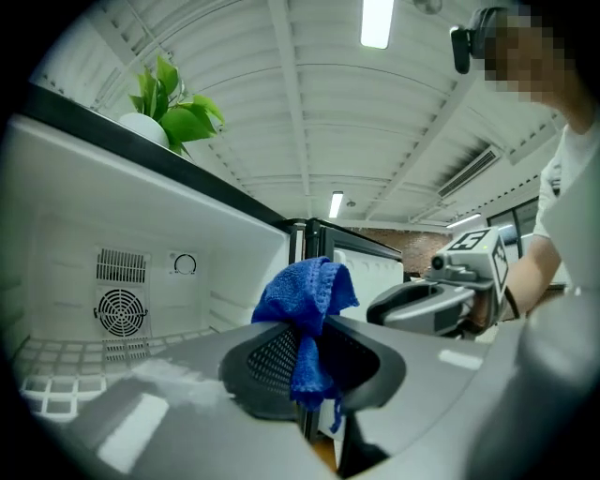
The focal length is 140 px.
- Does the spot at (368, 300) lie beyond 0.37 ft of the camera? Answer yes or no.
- Yes.
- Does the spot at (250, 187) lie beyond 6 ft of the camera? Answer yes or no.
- Yes.
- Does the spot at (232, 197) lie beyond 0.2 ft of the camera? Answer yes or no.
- Yes.
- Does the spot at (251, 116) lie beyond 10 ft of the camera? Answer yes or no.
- No.
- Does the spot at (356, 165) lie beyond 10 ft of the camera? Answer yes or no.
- No.
